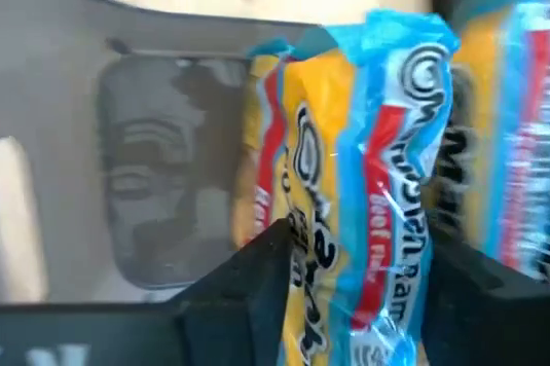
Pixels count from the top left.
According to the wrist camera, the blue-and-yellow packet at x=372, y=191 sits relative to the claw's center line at 29 millimeters up.
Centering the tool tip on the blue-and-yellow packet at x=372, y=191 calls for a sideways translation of 4 millimeters to the right.
